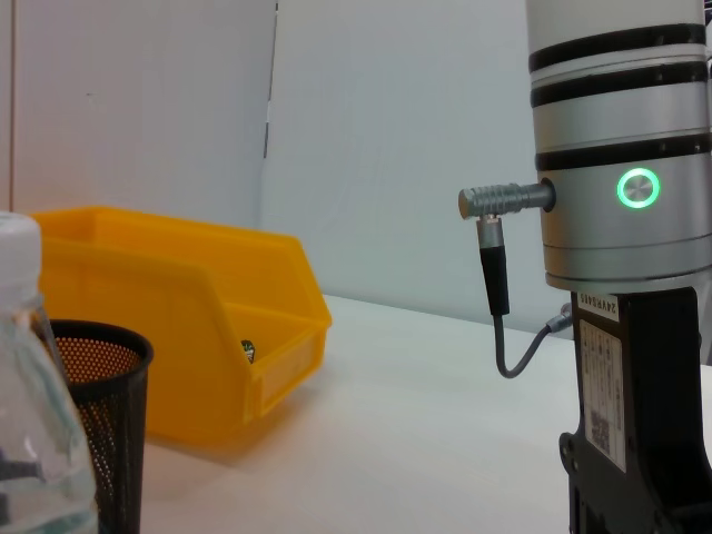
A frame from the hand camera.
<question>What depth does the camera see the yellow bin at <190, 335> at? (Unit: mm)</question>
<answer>approximately 406 millimeters</answer>
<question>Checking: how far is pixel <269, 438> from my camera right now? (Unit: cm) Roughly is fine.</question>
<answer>approximately 46 centimeters</answer>
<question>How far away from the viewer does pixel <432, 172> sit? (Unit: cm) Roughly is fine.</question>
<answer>approximately 80 centimeters</answer>
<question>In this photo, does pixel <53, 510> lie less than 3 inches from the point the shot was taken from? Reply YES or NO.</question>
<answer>NO</answer>
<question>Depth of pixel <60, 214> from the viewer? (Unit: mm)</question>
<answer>approximately 522 millimeters</answer>
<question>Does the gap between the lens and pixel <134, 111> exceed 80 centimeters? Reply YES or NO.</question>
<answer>NO</answer>
